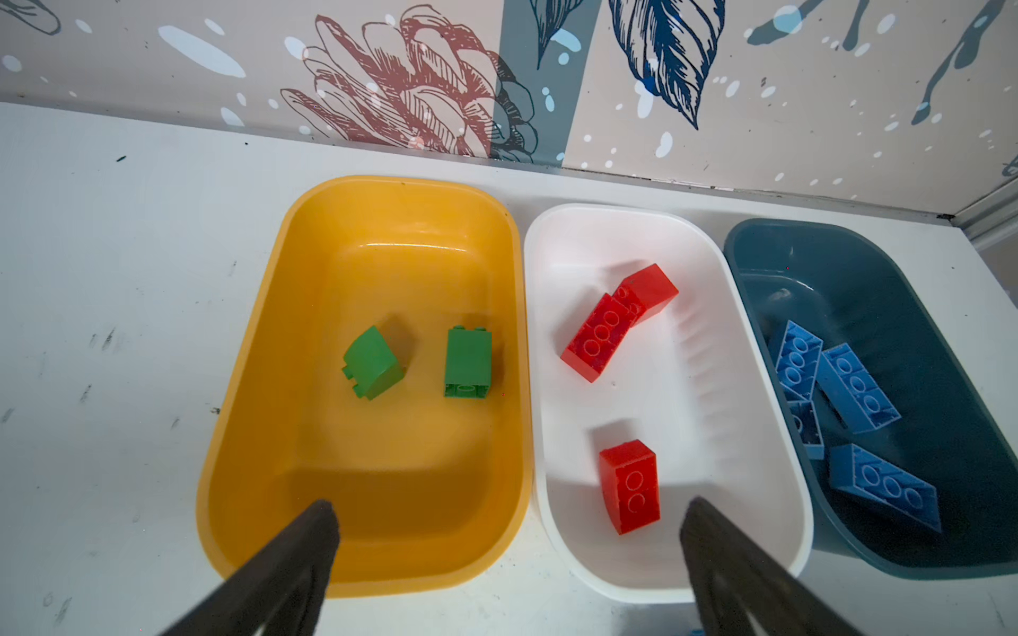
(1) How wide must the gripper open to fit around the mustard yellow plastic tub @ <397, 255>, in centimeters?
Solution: 16.4 centimeters
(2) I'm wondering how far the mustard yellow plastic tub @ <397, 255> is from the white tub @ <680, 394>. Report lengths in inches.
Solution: 10.4 inches
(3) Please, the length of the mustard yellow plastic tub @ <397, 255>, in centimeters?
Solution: 24.3 centimeters
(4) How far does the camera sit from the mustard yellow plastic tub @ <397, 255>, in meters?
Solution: 0.315 meters
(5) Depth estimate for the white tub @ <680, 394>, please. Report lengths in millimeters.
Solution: 295 millimeters
